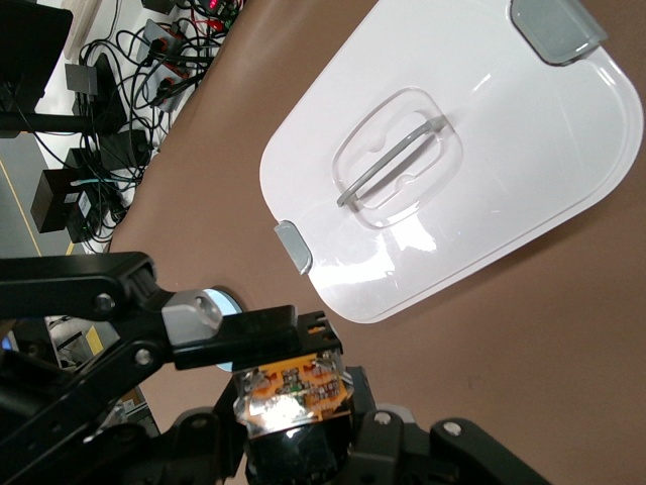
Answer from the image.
How far away from the viewer does the spot at pixel column 240, row 202 sit in millimetres? Just the number. 737
depth of the spot at pixel column 515, row 195
(Unit: millimetres) Just the number. 301
Which is closer to where the photo was taken from, the spot at pixel column 142, row 86 or the spot at pixel column 501, row 222? spot at pixel column 501, row 222
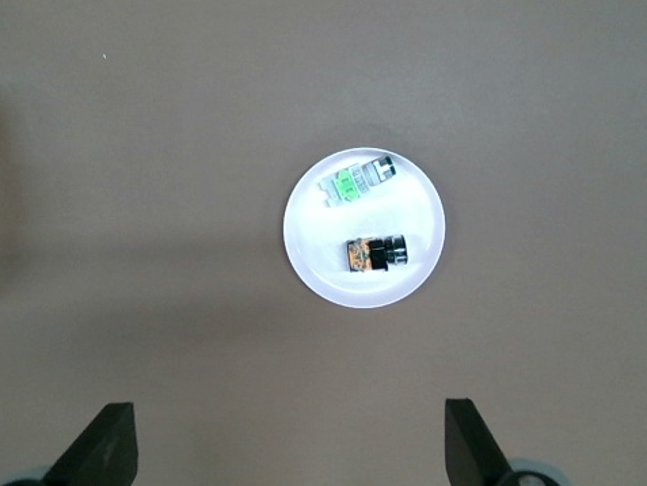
How far away from the viewer does the spot at pixel column 71, row 375 sit in millimetres? Just the number. 640
depth of the spot at pixel column 583, row 63
(Unit: millimetres) Just the number. 589
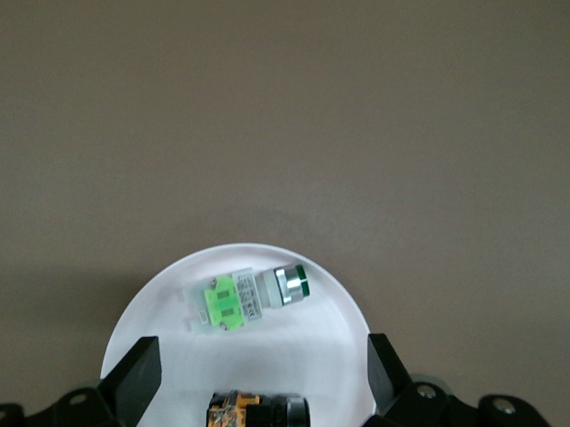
How far away from the viewer does the spot at pixel column 233, row 222 sit in millimetres? Just the number. 264
depth of the spot at pixel column 262, row 336
(Unit: millimetres) Just the number. 254
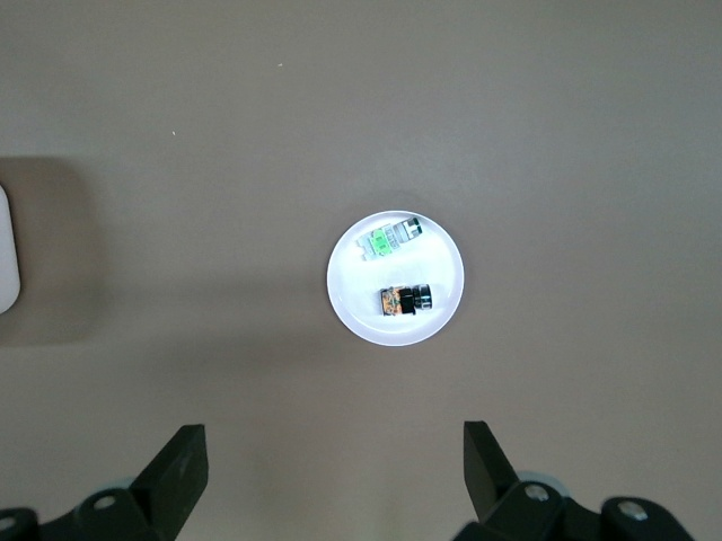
How far away from the viewer does the spot at pixel column 619, row 47 sit in millimetres? Just the number. 569
depth of the spot at pixel column 617, row 328
(Unit: millimetres) Just the number. 617
